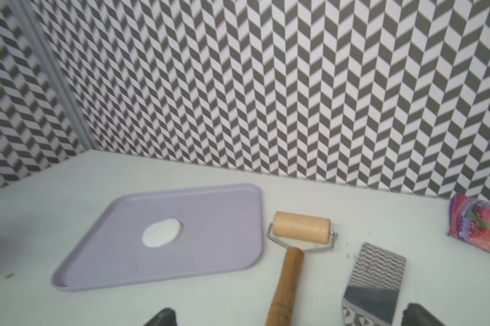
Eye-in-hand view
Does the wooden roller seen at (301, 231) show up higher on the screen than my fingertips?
Yes.
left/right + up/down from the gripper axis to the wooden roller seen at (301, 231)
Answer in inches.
Right 1.9 inches / down 5.5 inches.
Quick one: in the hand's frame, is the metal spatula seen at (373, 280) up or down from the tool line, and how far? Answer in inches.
Down 6.5 inches.
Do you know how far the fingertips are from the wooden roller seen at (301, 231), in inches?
Around 10.8 inches.
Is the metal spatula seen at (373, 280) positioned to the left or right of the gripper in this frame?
Right.
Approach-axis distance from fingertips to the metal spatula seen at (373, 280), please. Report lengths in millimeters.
Around 163 millimeters.
